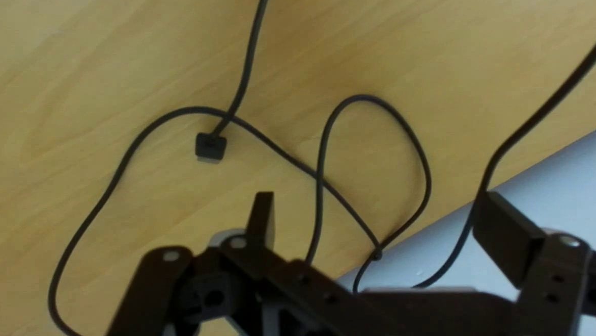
the spot at (x=306, y=159) depth from viewpoint: 21.9 centimetres.
depth reading for the spot at (x=518, y=206): 24.8 centimetres.
distance from the spot at (x=496, y=138) to the spot at (x=307, y=218): 12.7 centimetres.
the spot at (x=518, y=206) to the spot at (x=351, y=129) straight line: 13.1 centimetres.
